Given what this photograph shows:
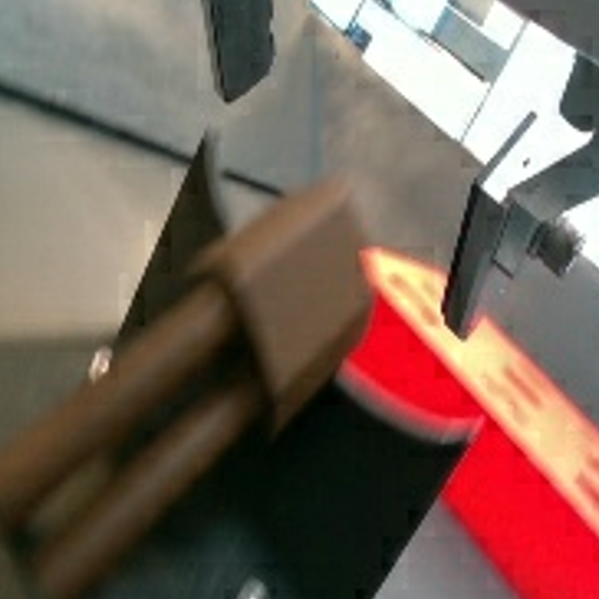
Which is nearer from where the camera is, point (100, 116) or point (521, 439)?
point (521, 439)

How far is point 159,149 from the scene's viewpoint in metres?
0.40

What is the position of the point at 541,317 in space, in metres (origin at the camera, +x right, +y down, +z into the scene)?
(0.252, 0.014, 0.524)

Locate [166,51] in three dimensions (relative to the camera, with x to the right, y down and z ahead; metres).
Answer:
(-0.108, -0.151, 0.414)

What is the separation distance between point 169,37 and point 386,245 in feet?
0.97

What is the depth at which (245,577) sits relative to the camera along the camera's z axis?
0.16 m

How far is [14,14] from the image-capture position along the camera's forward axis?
11.93 inches

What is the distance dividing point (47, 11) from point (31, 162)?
0.336ft

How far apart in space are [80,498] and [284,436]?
6.0cm

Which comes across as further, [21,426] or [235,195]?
[235,195]

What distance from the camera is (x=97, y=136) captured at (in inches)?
13.59

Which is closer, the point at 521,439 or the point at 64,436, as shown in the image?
the point at 64,436

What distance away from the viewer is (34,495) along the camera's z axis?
0.339 ft

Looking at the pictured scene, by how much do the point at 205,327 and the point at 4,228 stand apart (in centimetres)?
13.7

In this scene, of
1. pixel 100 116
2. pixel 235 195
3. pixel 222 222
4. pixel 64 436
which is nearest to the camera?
pixel 64 436

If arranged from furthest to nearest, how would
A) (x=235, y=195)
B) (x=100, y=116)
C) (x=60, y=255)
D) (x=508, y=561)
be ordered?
(x=235, y=195), (x=100, y=116), (x=508, y=561), (x=60, y=255)

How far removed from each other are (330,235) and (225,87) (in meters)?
0.05

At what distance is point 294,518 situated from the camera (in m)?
0.16

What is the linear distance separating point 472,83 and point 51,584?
220.0cm

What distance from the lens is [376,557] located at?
152mm

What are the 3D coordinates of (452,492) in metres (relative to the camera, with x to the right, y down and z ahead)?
(0.086, 0.081, 0.289)

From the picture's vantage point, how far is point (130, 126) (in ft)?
1.23

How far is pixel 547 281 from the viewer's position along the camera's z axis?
525 mm
